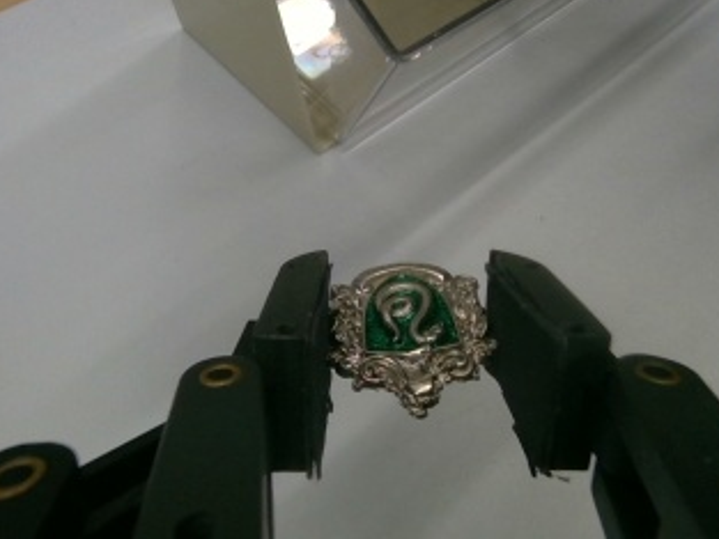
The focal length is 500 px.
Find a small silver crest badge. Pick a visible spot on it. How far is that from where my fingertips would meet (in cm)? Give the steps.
Where the fingertips would meet: at (403, 292), depth ≈ 11.2 cm
Small silver crest badge: at (407, 333), depth ≈ 8.5 cm
Forward = object depth − fingertip depth = 8.5 − 11.2 = -2.7 cm
Right of the fingertips ≈ -0.2 cm
Down from the fingertips ≈ 0.6 cm
Straight-line distance = √(forward² + right² + down²) = √((-2.7)² + (-0.2)² + 0.6²) = 2.8 cm
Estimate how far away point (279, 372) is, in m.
0.07
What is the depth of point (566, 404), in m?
0.07
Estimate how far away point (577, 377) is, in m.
0.07
